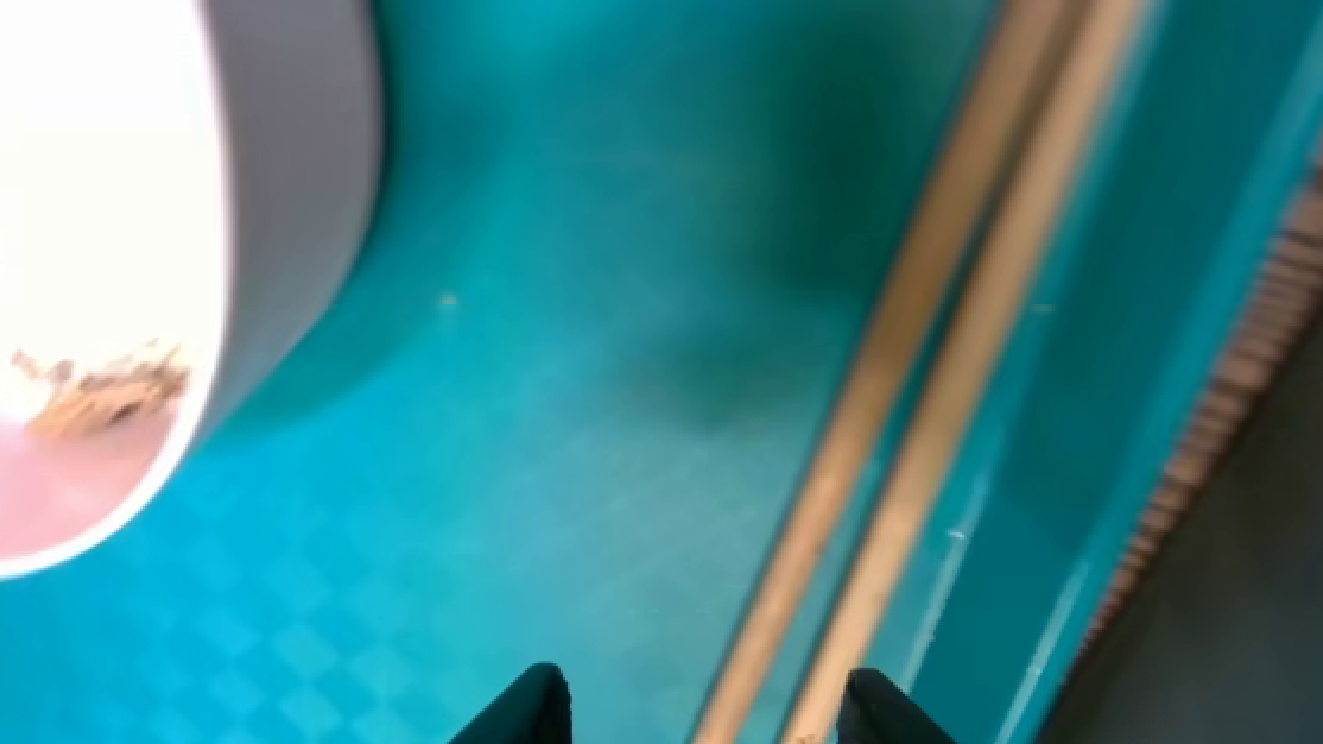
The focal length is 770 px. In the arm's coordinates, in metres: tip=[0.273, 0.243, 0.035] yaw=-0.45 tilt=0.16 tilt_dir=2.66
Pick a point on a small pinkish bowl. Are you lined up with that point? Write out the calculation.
Small pinkish bowl: at (219, 91)
Going straight down, the gripper lands at: (737, 540)
Gap right in the image ≈ -0.040 m
Gap up in the image ≈ 0.069 m
Image right, in the arm's axes = (cos(yaw), sin(yaw)) = (cos(-0.45), sin(-0.45)) = (0.900, -0.435)
Image up, in the arm's axes = (-sin(yaw), cos(yaw)) = (0.435, 0.900)
Move = gap right × image right + gap up × image up = -0.040 × (0.900, -0.435) + 0.069 × (0.435, 0.900) = (-0.006, 0.080) m
New position = tip + move = (0.273, 0.243) + (-0.006, 0.080) = (0.267, 0.323) m
Length of the move = √((-0.006)² + 0.080²) = 0.080 m
Lined up (within 0.02 m)? 0.080 ≥ 0.02, so no
